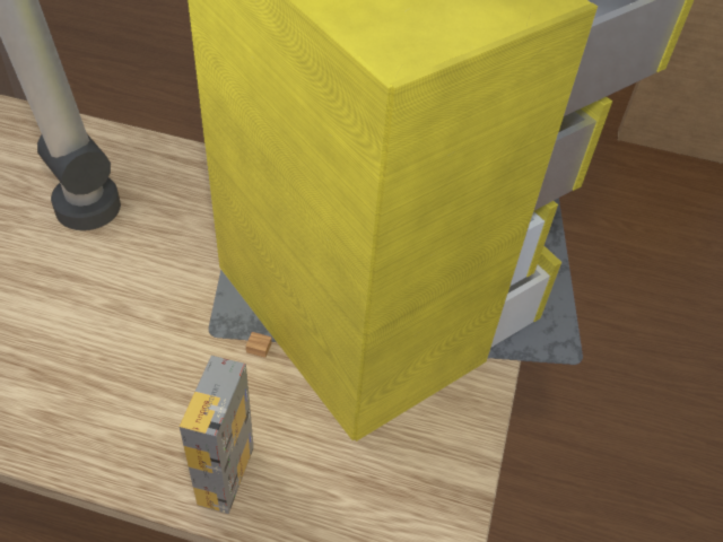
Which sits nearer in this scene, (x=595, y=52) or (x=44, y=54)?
(x=595, y=52)

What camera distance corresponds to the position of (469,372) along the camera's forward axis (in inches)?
41.87

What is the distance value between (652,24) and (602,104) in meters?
0.088

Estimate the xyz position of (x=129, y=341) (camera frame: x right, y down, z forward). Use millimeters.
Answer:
(-305, 93, 1066)

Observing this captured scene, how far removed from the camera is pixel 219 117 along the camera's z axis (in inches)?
35.41

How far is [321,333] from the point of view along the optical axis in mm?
921

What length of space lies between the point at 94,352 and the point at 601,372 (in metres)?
1.550

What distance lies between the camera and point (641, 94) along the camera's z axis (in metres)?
2.699

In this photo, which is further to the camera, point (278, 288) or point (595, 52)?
point (278, 288)

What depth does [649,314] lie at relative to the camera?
93.00 inches

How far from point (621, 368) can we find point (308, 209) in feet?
5.442

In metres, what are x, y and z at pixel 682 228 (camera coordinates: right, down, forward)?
(1.027, -0.135, 2.597)

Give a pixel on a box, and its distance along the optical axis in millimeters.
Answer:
(218,434), 791 millimeters

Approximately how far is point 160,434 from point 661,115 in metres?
2.273

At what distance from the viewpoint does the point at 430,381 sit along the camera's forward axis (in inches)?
39.54

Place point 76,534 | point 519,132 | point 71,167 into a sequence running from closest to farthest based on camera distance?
point 519,132, point 71,167, point 76,534

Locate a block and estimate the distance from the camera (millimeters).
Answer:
(259, 344), 1055 millimeters

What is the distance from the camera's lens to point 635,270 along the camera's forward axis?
247.0cm

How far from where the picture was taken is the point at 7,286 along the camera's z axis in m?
1.113
